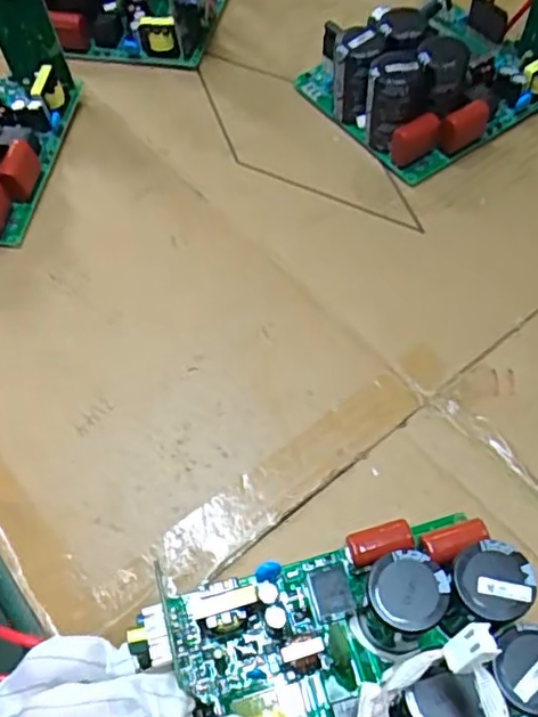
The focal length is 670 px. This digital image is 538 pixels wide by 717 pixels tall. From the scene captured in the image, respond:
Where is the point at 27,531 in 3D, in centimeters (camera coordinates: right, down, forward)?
(-11.3, 8.1, 30.9)

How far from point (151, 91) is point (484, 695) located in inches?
16.91

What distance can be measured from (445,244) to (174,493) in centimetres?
20.7

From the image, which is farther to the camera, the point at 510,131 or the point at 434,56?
the point at 510,131

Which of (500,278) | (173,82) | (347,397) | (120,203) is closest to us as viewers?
(347,397)

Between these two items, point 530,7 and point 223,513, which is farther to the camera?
point 530,7

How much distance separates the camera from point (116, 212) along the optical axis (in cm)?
41.2

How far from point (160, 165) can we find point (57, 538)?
0.242m

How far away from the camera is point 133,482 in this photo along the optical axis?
0.314m

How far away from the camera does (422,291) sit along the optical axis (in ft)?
1.216

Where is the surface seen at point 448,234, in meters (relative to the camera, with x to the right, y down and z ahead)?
(0.103, -0.071, 0.390)

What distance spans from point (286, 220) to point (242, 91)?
126 mm

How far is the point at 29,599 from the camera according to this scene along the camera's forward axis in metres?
0.289

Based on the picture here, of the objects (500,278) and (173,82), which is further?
(173,82)

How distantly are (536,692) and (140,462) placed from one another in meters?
0.193

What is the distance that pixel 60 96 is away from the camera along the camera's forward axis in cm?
44.6

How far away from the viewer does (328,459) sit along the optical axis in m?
0.316

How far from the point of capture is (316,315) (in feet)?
1.187

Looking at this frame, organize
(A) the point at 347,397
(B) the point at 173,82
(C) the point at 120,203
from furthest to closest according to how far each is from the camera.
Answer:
(B) the point at 173,82 > (C) the point at 120,203 > (A) the point at 347,397

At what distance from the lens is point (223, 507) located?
30.4 centimetres

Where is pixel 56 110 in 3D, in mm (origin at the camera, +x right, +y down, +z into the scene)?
(-134, -156, 437)

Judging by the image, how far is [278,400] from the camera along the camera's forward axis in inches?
13.18

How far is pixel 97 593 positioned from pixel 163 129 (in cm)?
29.8
